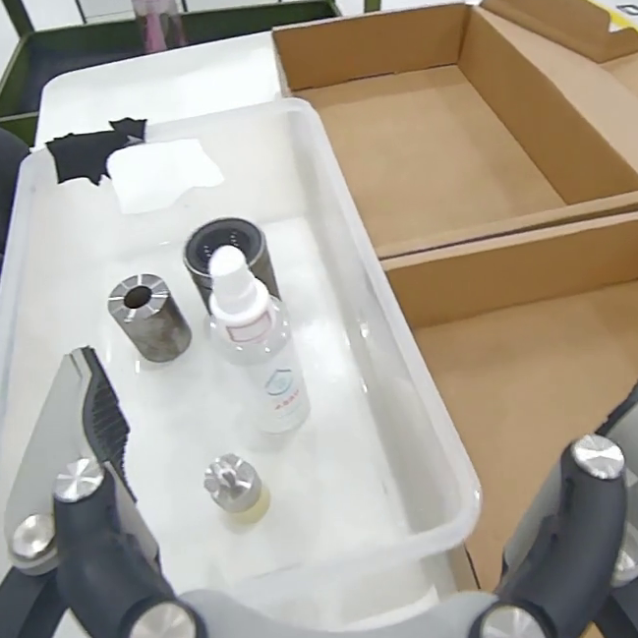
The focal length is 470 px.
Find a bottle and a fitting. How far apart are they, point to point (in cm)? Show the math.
Bottle: pixel (263, 355), depth ≈ 22.4 cm
Fitting: pixel (234, 488), depth ≈ 24.3 cm
Difference in the image plane ≈ 7.3 cm
Depth difference = 24.3 - 22.4 = 1.9 cm
Straight-line distance = √(difference in the image plane² + depth difference²) = √(7.3² + 1.9²) = 7.5 cm
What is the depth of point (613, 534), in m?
0.073
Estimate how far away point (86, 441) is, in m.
0.091
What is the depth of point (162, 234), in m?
0.382
